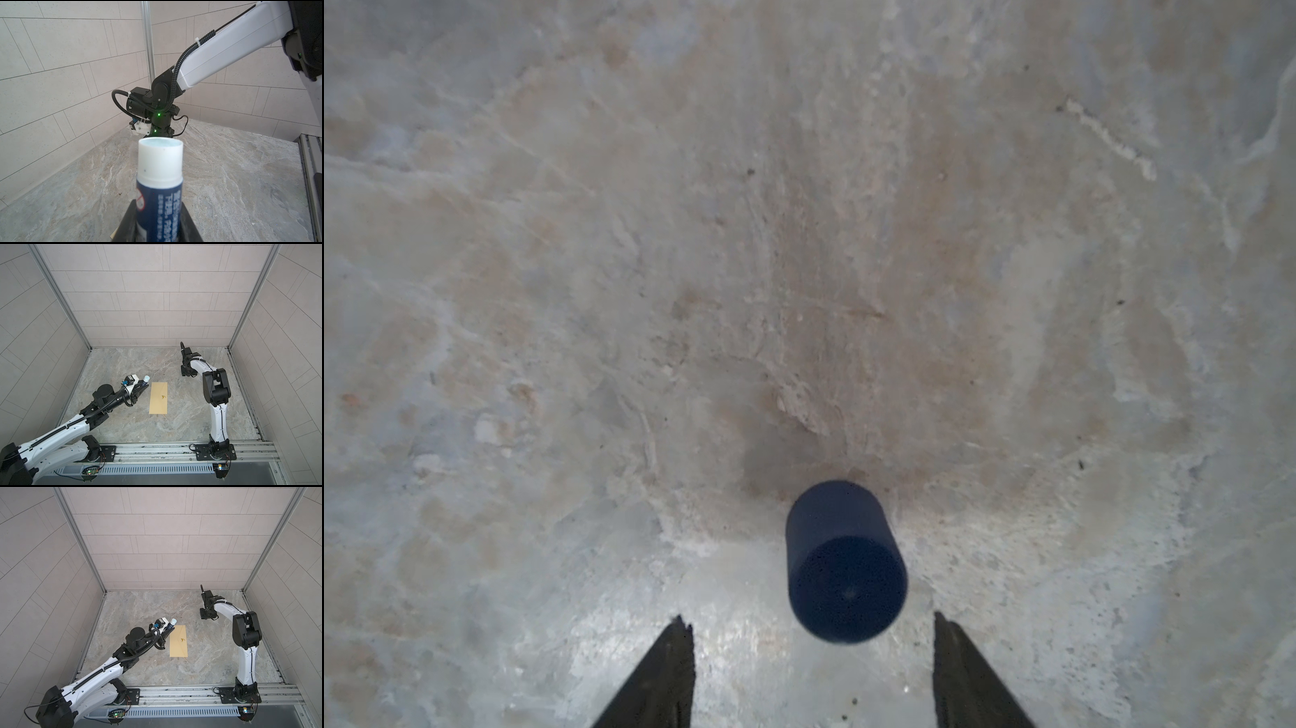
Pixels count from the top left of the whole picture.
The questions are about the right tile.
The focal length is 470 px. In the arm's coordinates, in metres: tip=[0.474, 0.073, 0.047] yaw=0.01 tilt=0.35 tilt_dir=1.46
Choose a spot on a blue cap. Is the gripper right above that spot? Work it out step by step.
Blue cap: at (844, 562)
Going straight down, the gripper lands at: (803, 642)
Error right in the picture ≈ 0.008 m
Error up in the picture ≈ 0.017 m
Picture right, in the arm's axes = (cos(yaw), sin(yaw)) = (cos(0.01), sin(0.01)) = (1.000, 0.010)
Picture up, in the arm's axes = (-sin(yaw), cos(yaw)) = (-0.010, 1.000)
Move = error right × picture right + error up × picture up = 0.008 × (1.000, 0.010) + 0.017 × (-0.010, 1.000) = (0.008, 0.017) m
Target = tip + move = (0.474, 0.073) + (0.008, 0.017) = (0.482, 0.090) m
Distance to move = √(0.008² + 0.017²) = 0.019 m
Lined up (within 0.02 m)? 0.019 < 0.02, so yes
